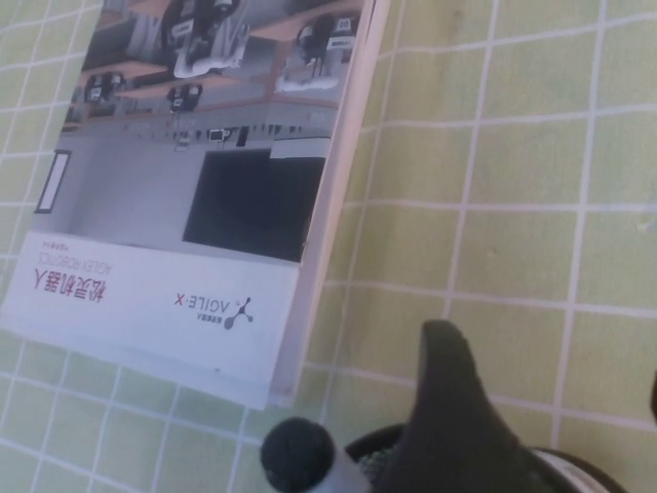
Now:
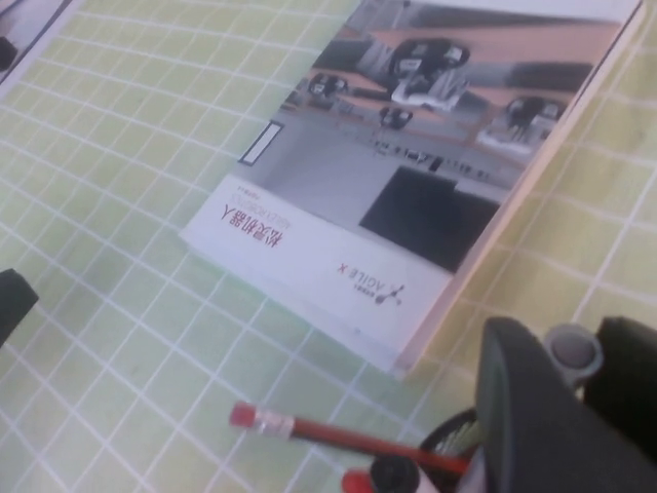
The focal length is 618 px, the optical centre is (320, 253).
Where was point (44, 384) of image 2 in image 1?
out of view
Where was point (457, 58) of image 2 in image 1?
[228, 2]
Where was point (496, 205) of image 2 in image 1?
[321, 161]
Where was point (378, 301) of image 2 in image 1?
[228, 325]
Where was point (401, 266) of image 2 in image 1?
[242, 273]
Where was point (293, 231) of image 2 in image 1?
[115, 274]
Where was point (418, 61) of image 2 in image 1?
[190, 21]
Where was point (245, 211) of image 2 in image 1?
[58, 269]
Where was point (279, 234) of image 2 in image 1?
[102, 284]
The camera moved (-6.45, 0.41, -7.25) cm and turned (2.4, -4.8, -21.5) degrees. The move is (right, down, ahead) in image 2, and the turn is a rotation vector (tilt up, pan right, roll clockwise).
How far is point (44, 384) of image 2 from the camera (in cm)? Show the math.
In image 1: out of view, so can't triangulate
Estimated depth ≈ 50.0 cm
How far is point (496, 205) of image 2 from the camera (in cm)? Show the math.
In image 1: (321, 161)
Lens distortion: small
With the camera's turn undone = (321, 161) rotated by (-2.4, 4.8, 21.5) degrees = (401, 203)
Disparity in x = 401 - 496 = -95 px
Pixels from centre = 401 - 320 = 81 px
Depth = (focal length × move right - pixels from centre × move ahead) / disparity = (618 × (-6.45) - 81 × (-7.25)) / (-95) = (-3986.1 - (-587.25)) / (-95) = -3398.85 / (-95) = 35.8 cm
